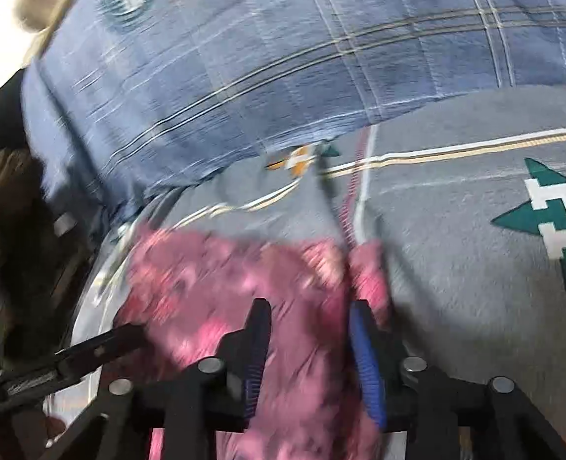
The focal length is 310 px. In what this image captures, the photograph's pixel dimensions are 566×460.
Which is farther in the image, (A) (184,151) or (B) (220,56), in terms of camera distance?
(A) (184,151)

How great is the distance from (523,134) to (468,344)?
0.161 meters

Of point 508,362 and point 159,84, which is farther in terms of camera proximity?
point 159,84

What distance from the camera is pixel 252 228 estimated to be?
258mm

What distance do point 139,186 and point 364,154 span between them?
14.24 inches

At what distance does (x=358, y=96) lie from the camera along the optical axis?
0.279 metres

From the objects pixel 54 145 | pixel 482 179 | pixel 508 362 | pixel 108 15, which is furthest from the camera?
pixel 54 145

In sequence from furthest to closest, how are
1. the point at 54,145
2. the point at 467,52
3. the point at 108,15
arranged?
the point at 54,145 > the point at 108,15 > the point at 467,52

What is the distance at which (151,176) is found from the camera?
1.417 feet

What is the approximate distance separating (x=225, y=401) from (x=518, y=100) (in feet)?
0.965

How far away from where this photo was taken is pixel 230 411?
6.7 centimetres

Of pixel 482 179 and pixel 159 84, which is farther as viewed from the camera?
pixel 159 84

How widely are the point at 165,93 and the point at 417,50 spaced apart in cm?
30.0

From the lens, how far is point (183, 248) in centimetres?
20.5

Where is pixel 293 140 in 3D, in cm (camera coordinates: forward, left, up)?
(33.8, -1.2, 10.3)

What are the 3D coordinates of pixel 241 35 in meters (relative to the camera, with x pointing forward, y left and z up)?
(0.274, 0.047, 0.206)

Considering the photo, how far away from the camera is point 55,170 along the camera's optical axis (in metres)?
0.473

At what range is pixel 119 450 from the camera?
47 mm

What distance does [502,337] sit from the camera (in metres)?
0.108

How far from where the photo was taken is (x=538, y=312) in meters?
0.102

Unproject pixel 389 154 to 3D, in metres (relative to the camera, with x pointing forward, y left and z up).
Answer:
(0.235, -0.087, 0.062)

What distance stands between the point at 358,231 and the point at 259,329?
117mm

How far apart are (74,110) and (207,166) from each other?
0.290 metres
